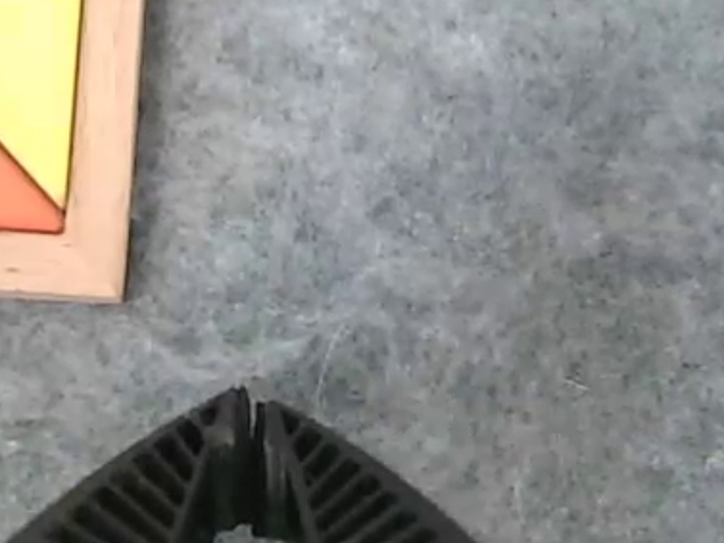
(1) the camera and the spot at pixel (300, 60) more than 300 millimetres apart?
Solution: no
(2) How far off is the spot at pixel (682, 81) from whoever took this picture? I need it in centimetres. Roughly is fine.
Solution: I'd say 17 centimetres.
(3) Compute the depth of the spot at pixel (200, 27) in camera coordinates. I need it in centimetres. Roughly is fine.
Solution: It's roughly 15 centimetres from the lens.
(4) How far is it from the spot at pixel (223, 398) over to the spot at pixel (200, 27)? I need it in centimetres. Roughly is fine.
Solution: ~6 centimetres
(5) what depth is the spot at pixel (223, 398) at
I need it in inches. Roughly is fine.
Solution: The camera is 5 inches from the spot at pixel (223, 398).
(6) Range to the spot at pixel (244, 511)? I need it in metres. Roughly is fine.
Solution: Somewhere near 0.12 metres.
